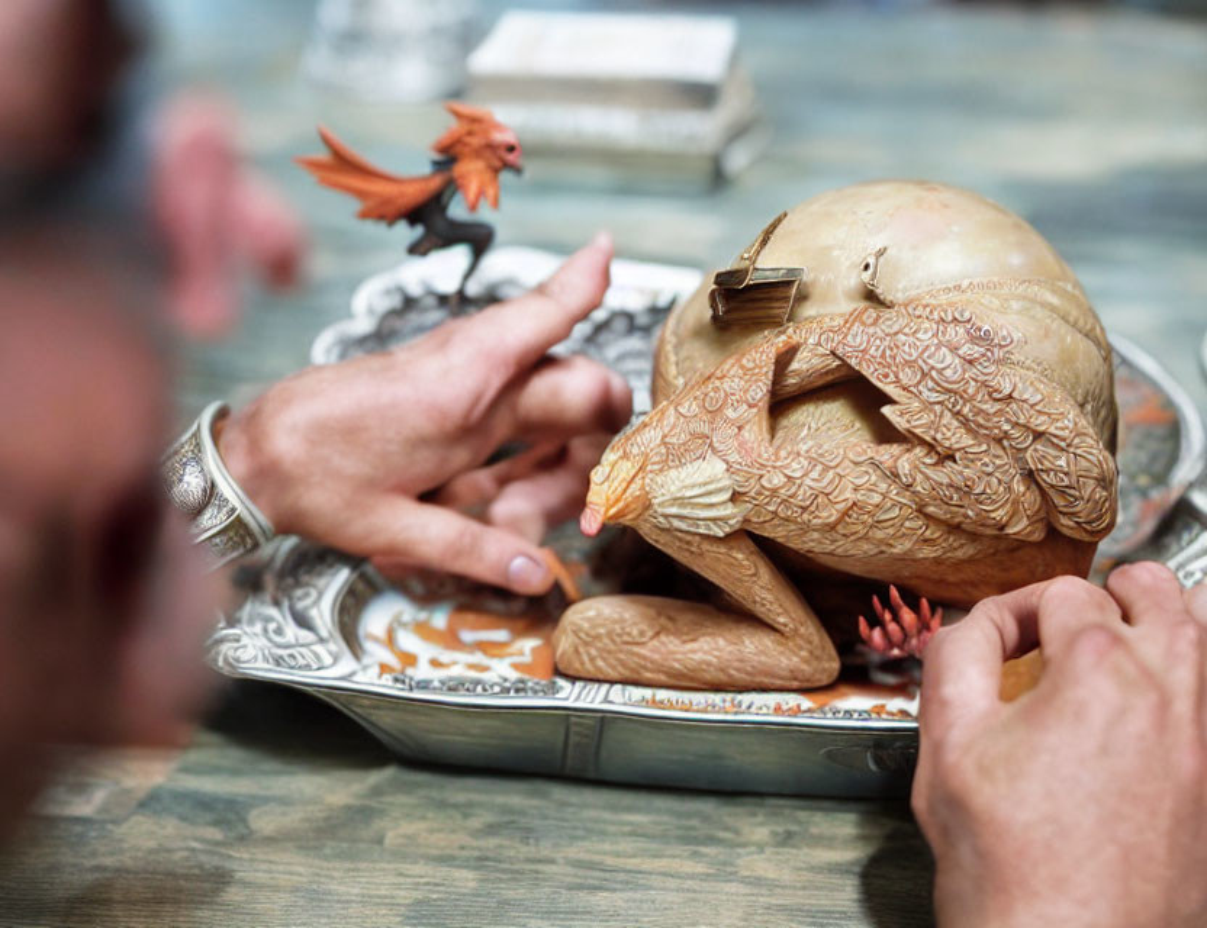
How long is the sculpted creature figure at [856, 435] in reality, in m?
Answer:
Approximately 0.248 meters
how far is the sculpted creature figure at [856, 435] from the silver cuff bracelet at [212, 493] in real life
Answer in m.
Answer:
Approximately 0.262 meters
